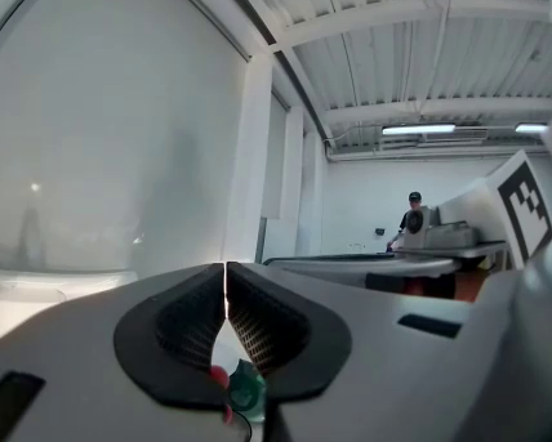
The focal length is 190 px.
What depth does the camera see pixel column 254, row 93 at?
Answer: 131.6 centimetres
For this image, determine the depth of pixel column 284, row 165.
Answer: 216.6 centimetres
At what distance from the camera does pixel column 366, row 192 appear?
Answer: 381.7 centimetres
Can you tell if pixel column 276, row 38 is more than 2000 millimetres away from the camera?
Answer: nope
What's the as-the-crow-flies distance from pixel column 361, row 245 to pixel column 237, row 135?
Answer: 334.9 centimetres
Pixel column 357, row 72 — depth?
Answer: 184.5 centimetres
